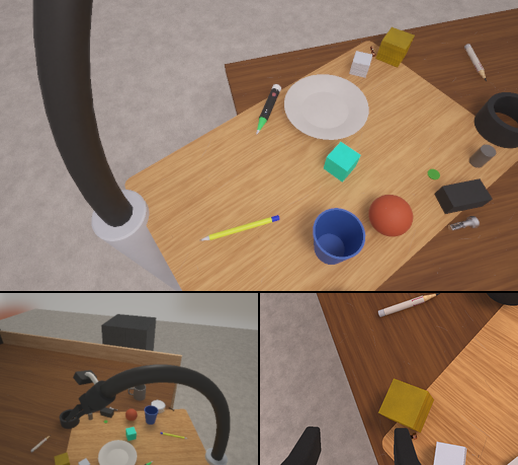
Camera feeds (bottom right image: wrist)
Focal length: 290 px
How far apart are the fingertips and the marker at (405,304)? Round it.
39 cm.
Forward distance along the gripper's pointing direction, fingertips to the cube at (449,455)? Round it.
19 cm.
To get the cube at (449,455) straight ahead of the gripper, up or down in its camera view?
Down.
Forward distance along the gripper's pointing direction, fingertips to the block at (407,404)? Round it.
23 cm.
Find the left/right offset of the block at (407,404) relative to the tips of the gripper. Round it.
Right: 5 cm.
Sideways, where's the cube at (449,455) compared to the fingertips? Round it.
Right: 10 cm.
